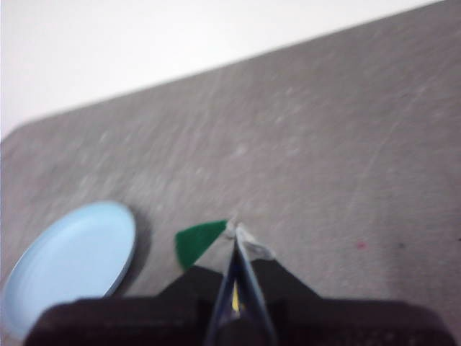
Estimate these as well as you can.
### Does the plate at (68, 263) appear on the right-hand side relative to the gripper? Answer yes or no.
No

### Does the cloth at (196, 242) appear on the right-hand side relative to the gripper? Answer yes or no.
No

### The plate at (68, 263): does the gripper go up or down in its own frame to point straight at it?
Down

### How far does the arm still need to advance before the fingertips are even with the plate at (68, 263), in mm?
275 millimetres

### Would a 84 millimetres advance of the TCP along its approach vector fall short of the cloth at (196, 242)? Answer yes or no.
Yes

